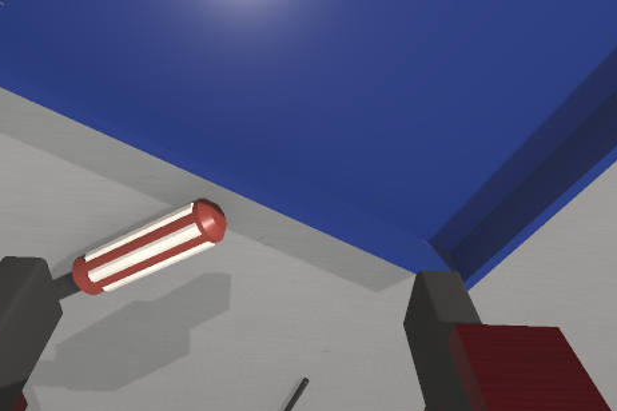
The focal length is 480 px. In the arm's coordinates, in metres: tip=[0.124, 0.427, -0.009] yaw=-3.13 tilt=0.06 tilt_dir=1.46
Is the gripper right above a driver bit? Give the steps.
Driver bit: at (290, 406)
Where the gripper would land: (247, 184)
Error right in the image ≈ 0.021 m
Error up in the image ≈ -0.131 m
Image right, in the arm's axes = (cos(yaw), sin(yaw)) = (cos(-3.13), sin(-3.13)) = (-1.000, -0.012)
Image up, in the arm's axes = (-sin(yaw), cos(yaw)) = (0.012, -1.000)
Move = error right × image right + error up × image up = 0.021 × (-1.000, -0.012) + (-0.131) × (0.012, -1.000) = (-0.023, 0.131) m
Goal = tip + move = (0.124, 0.427) + (-0.023, 0.131) = (0.101, 0.558) m
Length of the move = √((-0.023)² + 0.131²) = 0.133 m
Lined up (within 0.02 m)? 0.133 ≥ 0.02, so no
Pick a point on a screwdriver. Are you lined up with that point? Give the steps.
Screwdriver: at (146, 250)
Where the gripper would land: (247, 184)
Error right in the image ≈ -0.033 m
Error up in the image ≈ -0.017 m
Image right, in the arm's axes = (cos(yaw), sin(yaw)) = (cos(-3.13), sin(-3.13)) = (-1.000, -0.012)
Image up, in the arm's axes = (-sin(yaw), cos(yaw)) = (0.012, -1.000)
Move = error right × image right + error up × image up = -0.033 × (-1.000, -0.012) + (-0.017) × (0.012, -1.000) = (0.033, 0.017) m
Goal = tip + move = (0.124, 0.427) + (0.033, 0.017) = (0.157, 0.444) m
Length of the move = √(0.033² + 0.017²) = 0.037 m
Lined up (within 0.02 m)? 0.037 ≥ 0.02, so no
